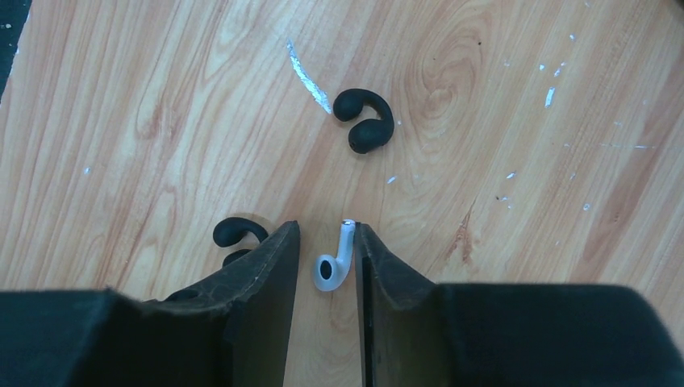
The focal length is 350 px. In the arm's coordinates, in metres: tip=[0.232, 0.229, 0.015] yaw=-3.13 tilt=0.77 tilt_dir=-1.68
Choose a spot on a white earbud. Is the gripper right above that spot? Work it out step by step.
White earbud: pixel (331, 268)
Spot straight below the gripper: (324, 231)
Gap right in the image ≈ 0.003 m
Gap up in the image ≈ -0.017 m
Image right, in the arm's axes = (cos(yaw), sin(yaw)) = (cos(-3.13), sin(-3.13)) = (-1.000, -0.012)
Image up, in the arm's axes = (-sin(yaw), cos(yaw)) = (0.012, -1.000)
Move = gap right * image right + gap up * image up = 0.003 * (-1.000, -0.012) + (-0.017) * (0.012, -1.000) = (-0.003, 0.017) m
New position = tip + move = (0.232, 0.229) + (-0.003, 0.017) = (0.229, 0.246) m
Length of the move = sqrt((-0.003)^2 + 0.017^2) = 0.017 m
Lined up (within 0.02 m)? 0.017 < 0.02, so yes
